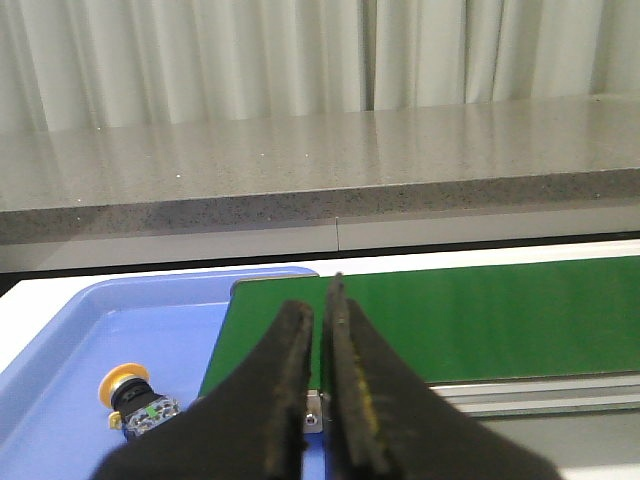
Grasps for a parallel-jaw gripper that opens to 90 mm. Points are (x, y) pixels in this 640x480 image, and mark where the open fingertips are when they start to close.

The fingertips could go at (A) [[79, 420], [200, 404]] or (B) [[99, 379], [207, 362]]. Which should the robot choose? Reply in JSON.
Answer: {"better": "A", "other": "misses"}

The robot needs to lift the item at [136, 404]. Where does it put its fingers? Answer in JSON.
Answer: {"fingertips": [[114, 463], [155, 380]]}

